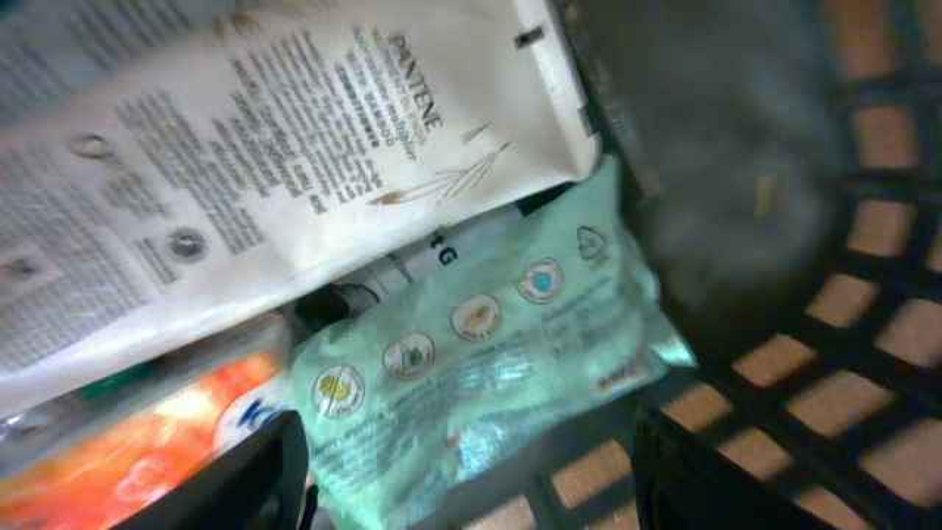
the pale green pack at pixel <521, 337> left/right from fingers: right by 1.4 cm
the pale green pack at pixel <521, 337> z distance from camera: 12.3 cm
